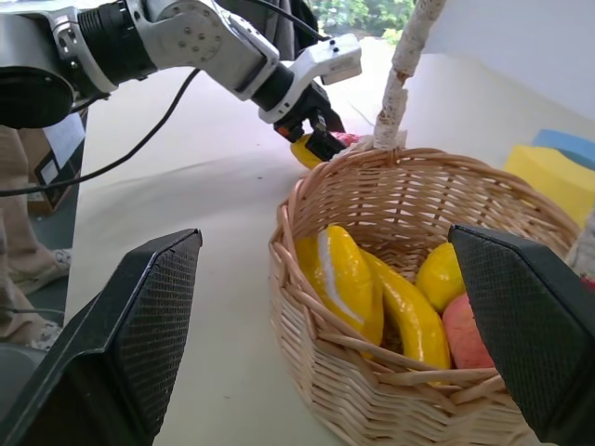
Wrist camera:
Find the distance between the surface at (112, 286) and the basket at (372, 400).
roughly 12.8cm
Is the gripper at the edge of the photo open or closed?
It is open.
Give me the depth of the basket at (372, 400).
roughly 15.5cm
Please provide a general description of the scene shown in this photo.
A woven wicker basket holding yellow and reddish items that resemble fruit stands on a pale table, with dark gripper fingers in the foreground. Behind the basket, another robotic arm reaches down towards the tabletop near a yellow object. Part of a person's legs and shoes is visible at the left edge.
